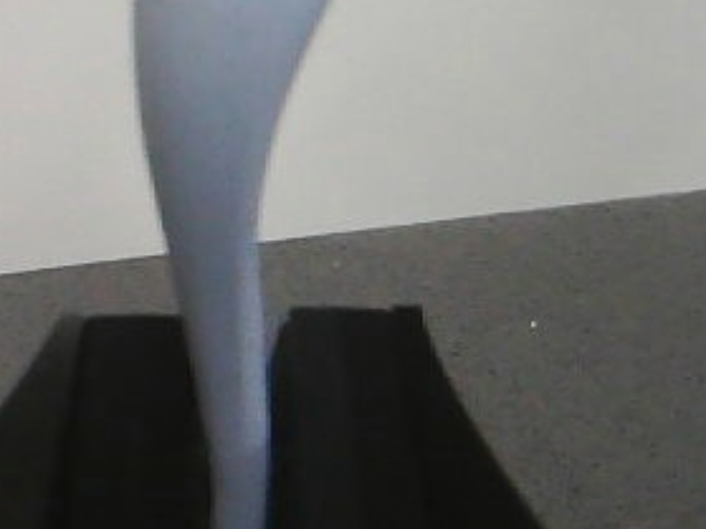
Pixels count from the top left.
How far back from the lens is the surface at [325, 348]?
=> about 0.111 metres
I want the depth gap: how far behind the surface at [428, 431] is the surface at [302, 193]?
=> about 0.661 metres
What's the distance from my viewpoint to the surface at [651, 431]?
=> about 0.622 metres
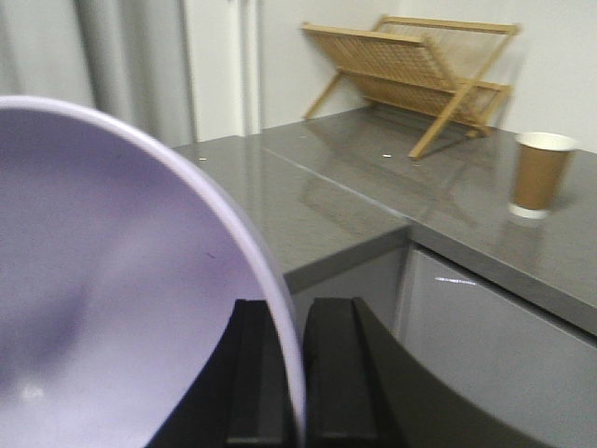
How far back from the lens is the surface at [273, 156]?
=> about 1.105 metres
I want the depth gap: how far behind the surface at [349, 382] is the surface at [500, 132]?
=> about 1.159 metres
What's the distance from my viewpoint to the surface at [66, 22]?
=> about 0.952 metres
